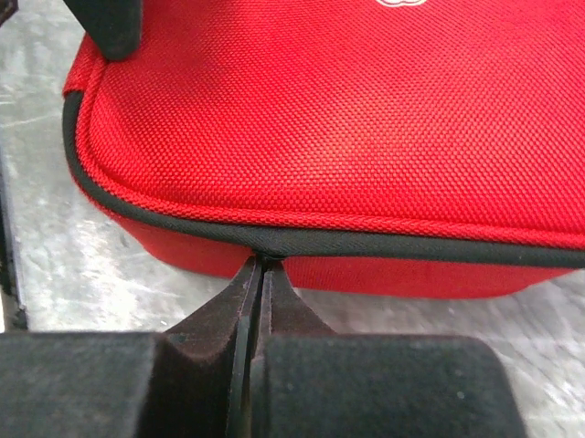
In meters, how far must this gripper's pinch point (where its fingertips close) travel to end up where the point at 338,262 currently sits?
0.028

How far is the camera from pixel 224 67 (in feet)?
0.467

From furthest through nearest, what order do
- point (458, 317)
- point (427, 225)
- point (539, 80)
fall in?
1. point (458, 317)
2. point (539, 80)
3. point (427, 225)

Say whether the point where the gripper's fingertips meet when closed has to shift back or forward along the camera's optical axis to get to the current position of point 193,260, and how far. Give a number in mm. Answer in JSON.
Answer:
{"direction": "forward", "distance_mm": 23}

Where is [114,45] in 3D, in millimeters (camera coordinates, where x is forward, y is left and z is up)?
(138, 63, 62)

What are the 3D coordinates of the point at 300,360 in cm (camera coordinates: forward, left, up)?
(3.2, -0.1, -1.1)

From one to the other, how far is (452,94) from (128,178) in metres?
0.114

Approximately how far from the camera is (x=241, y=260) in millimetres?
159

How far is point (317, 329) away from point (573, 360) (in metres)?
0.188

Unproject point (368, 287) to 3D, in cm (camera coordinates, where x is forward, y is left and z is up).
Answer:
(18.5, -3.5, -3.2)

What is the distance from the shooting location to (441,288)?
0.595 feet

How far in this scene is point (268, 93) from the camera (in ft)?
0.453

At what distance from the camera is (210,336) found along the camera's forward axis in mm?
77

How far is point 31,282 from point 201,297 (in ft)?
0.292

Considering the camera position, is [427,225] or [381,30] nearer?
[427,225]

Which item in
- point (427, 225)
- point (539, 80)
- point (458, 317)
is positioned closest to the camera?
point (427, 225)

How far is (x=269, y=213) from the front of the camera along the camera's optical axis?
0.402 feet

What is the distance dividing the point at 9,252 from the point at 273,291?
176 millimetres

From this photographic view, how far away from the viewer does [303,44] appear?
0.491ft

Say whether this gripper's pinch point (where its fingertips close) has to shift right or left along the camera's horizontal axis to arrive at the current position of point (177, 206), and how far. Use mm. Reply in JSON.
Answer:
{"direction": "left", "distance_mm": 25}

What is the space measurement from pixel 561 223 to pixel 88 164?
0.493 ft

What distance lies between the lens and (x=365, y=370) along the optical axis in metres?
0.032

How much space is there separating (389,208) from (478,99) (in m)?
0.054

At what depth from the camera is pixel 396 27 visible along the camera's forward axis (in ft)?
0.509

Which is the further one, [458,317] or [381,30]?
[458,317]

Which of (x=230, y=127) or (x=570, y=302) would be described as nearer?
(x=230, y=127)

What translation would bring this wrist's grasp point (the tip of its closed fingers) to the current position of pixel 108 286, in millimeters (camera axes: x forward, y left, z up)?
(53, 85, -17)
